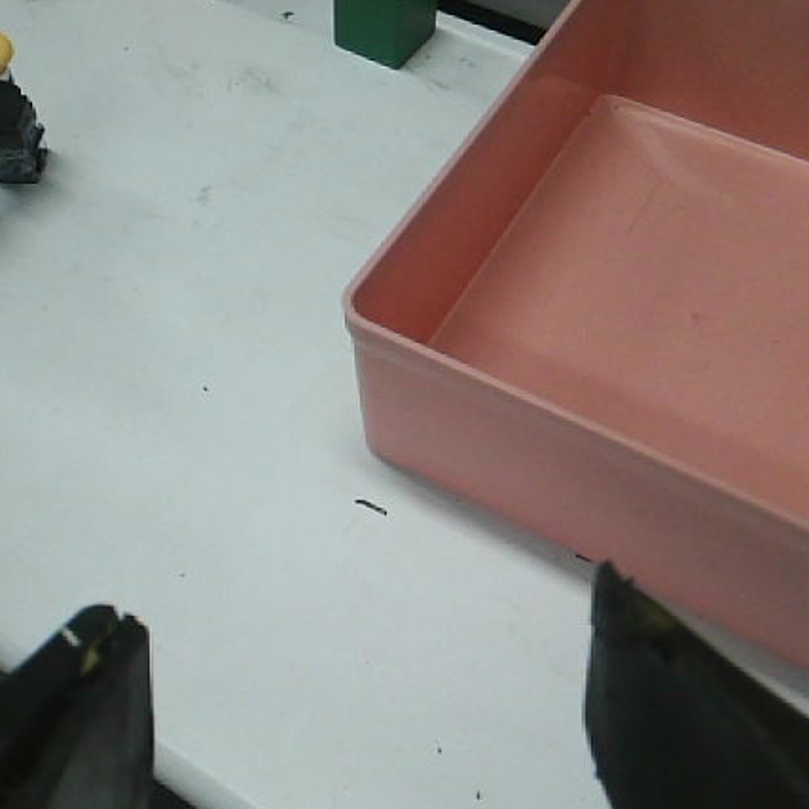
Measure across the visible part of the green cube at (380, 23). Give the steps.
Real size ≈ 6.2 cm
Endpoints: (336, 23), (434, 23)
Size in the image = 434 - 336 = 98 px
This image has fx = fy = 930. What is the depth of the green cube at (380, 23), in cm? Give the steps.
Distance = focal length * real size / size in the image = 930 * 6.2 / 98 = 58.8 cm
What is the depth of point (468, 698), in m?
0.369
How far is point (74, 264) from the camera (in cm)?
49.4
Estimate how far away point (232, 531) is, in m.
0.408
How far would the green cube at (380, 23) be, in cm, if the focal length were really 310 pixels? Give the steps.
Distance = focal length * real size / size in the image = 310 * 6.2 / 98 = 19.6 cm
